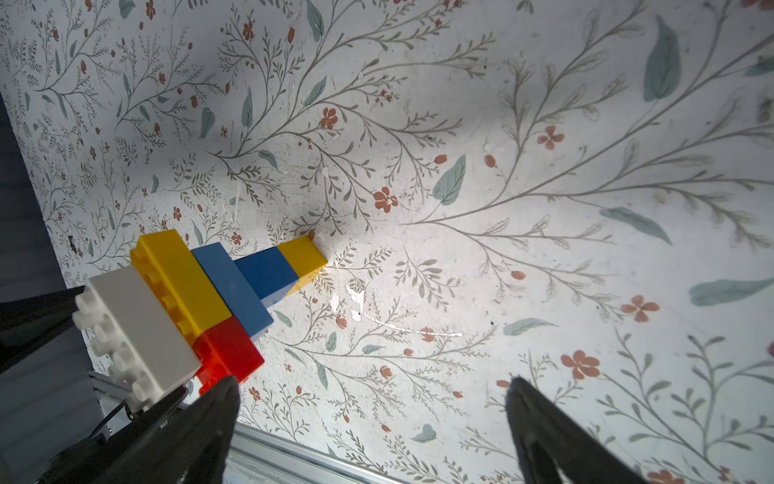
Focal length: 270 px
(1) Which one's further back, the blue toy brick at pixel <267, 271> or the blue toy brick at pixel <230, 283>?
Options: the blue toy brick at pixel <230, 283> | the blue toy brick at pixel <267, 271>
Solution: the blue toy brick at pixel <267, 271>
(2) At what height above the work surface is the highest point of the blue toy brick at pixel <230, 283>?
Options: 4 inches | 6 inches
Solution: 4 inches
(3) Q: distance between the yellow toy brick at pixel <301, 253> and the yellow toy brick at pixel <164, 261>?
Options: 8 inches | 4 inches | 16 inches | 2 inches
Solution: 4 inches
